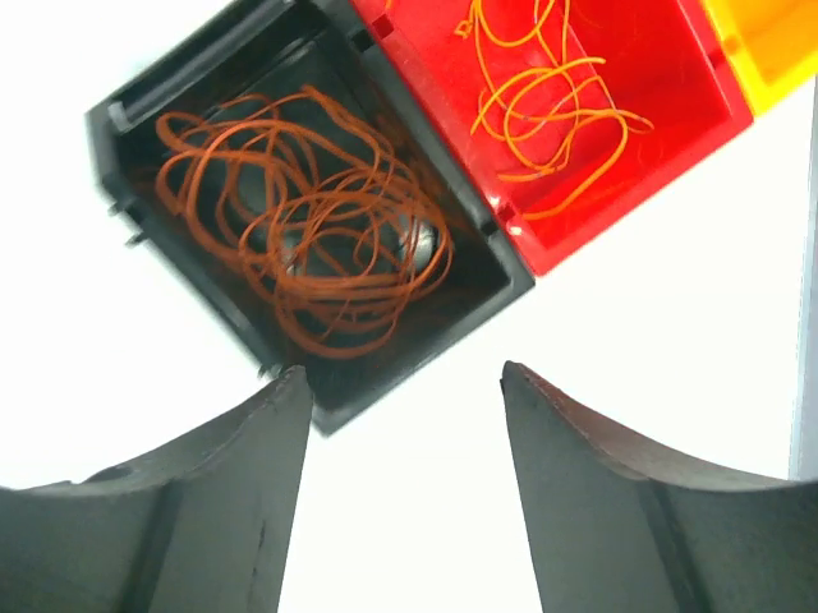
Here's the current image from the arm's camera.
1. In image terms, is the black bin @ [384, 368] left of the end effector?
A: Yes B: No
A
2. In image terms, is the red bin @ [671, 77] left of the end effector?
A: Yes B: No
B
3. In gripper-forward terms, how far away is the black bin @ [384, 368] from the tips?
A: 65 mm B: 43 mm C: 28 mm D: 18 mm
B
